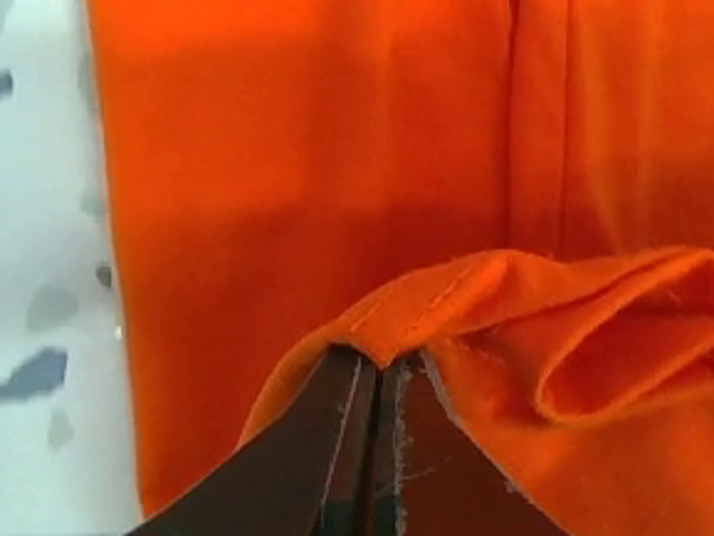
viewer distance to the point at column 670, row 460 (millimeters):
153
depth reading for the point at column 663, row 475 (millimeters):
154
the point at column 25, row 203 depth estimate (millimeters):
196
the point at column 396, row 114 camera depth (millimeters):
210
